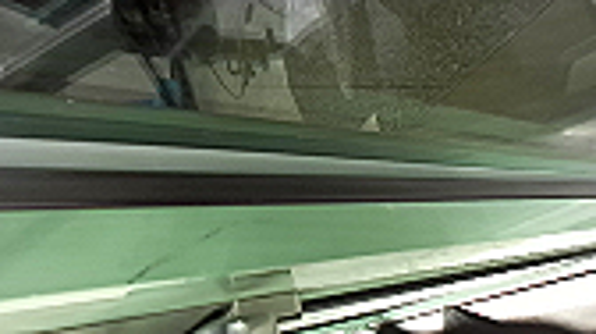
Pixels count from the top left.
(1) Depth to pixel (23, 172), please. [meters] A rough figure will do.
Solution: around 0.13 meters
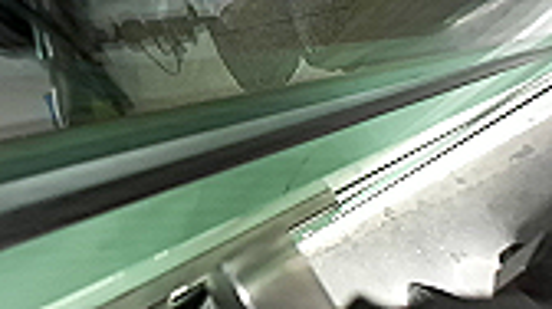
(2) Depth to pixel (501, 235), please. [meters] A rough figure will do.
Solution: around 0.87 meters
